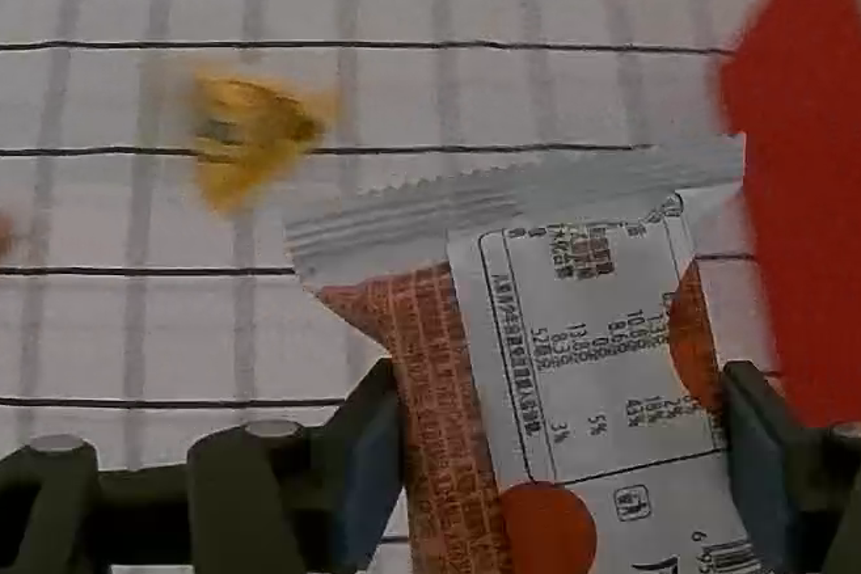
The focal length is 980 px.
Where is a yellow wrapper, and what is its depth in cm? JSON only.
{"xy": [258, 129], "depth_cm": 32.1}
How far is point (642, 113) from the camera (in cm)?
39.3
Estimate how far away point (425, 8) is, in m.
0.393
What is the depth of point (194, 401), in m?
0.298
